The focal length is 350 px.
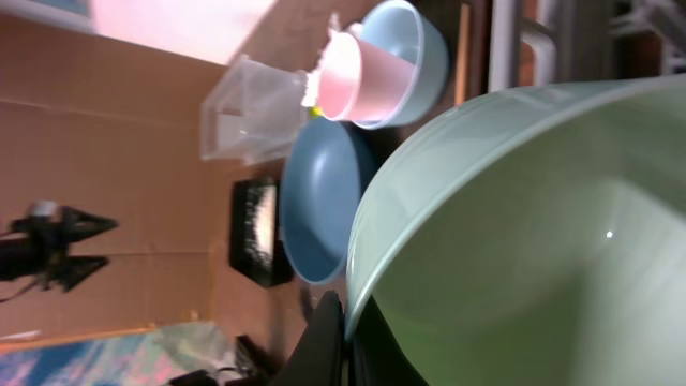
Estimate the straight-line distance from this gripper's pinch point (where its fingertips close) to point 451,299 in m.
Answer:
0.075

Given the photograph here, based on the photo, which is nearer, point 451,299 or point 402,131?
point 451,299

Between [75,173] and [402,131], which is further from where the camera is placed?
[75,173]

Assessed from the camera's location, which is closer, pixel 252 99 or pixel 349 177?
pixel 349 177

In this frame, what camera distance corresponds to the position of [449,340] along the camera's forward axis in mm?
147

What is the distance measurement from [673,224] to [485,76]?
0.601 ft

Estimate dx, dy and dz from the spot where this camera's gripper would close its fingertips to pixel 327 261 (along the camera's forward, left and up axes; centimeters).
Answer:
(36.1, 1.6, -5.6)

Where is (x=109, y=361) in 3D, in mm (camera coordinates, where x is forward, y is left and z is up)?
(968, 647, -479)

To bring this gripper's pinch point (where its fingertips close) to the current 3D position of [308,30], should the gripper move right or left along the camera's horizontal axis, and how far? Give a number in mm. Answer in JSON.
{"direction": "left", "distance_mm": 54}

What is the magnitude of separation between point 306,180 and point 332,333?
1.435 feet

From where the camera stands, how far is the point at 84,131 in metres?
0.944

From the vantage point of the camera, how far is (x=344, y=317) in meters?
0.077

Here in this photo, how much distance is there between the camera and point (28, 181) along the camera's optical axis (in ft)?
2.895

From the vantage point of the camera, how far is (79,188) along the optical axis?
0.937m

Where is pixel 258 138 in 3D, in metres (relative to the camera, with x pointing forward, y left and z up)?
(0.560, 0.130, 0.085)

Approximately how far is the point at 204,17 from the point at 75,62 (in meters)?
0.400

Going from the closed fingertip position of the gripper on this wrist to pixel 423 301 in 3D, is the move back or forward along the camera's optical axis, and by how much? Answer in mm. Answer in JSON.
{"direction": "forward", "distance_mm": 52}

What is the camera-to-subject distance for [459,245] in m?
0.148

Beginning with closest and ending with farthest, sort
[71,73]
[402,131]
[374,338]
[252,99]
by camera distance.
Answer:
[374,338] → [402,131] → [252,99] → [71,73]

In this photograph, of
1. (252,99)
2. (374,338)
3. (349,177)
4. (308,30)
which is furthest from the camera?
(308,30)

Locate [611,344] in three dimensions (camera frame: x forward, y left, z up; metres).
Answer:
(0.134, -0.106, -0.060)

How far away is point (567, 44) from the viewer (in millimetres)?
179

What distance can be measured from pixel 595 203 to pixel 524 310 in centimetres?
5.4

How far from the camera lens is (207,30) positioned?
0.912 m

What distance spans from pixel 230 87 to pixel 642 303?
0.657 m

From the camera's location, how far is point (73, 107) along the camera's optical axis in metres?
0.933

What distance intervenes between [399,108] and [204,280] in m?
0.992
